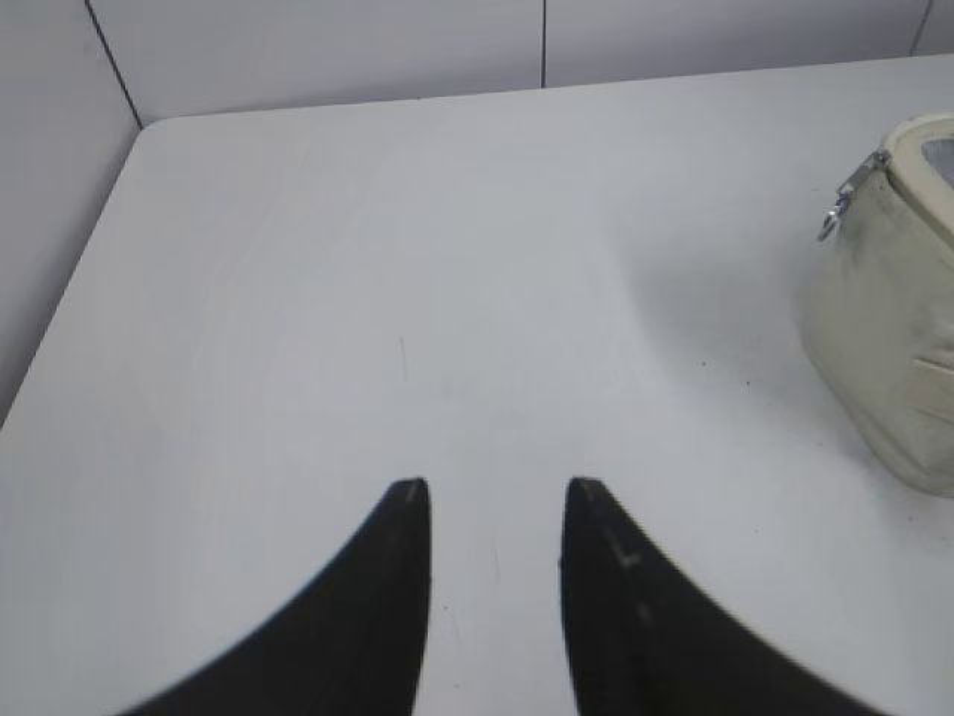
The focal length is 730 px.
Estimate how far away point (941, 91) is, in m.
0.660
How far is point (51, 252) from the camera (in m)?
0.561
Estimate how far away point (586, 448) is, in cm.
42.2
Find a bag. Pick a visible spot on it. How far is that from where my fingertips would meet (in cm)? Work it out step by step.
Where the fingertips would meet: at (491, 526), depth ≈ 12.0 cm
Bag: at (880, 319), depth ≈ 37.3 cm
Ahead = object depth - fingertip depth = 37.3 - 12.0 = 25.3 cm
Right of the fingertips ≈ 20.1 cm
Down from the fingertips ≈ -3.9 cm
Distance = √(ahead² + right² + down²) = √(25.3² + 20.1² + (-3.9)²) = 32.5 cm
